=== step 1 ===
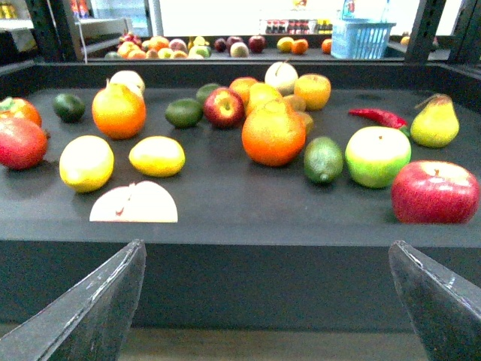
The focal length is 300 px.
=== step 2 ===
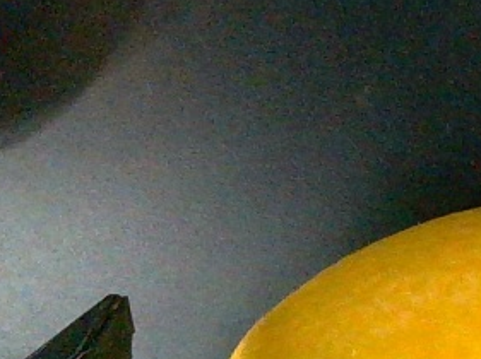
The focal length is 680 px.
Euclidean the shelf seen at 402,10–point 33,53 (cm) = 9.5
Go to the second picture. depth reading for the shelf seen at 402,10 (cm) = 12.3
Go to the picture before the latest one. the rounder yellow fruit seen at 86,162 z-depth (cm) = 39.0
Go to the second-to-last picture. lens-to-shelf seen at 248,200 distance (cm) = 40.3
